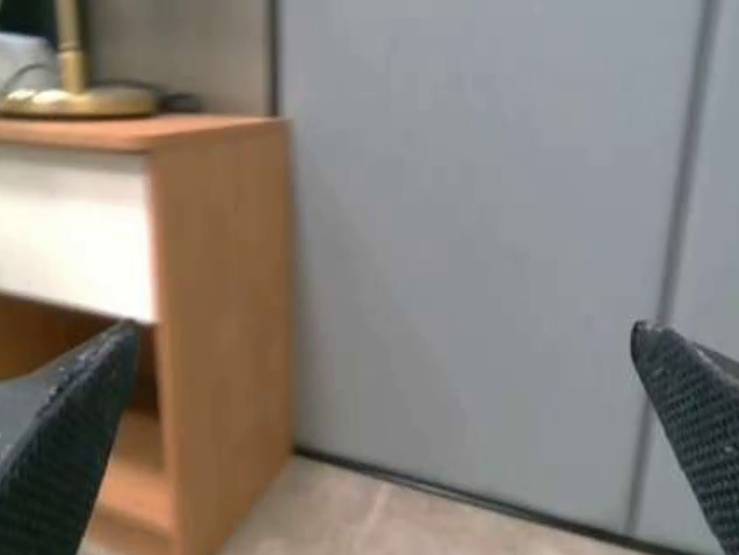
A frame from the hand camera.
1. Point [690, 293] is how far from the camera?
73.3 centimetres
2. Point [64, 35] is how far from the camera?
80.4 centimetres
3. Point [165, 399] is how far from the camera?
66.5 centimetres
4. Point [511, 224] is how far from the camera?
79.5 centimetres
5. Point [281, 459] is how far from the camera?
96.3 centimetres
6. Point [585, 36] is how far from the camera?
71.4 centimetres
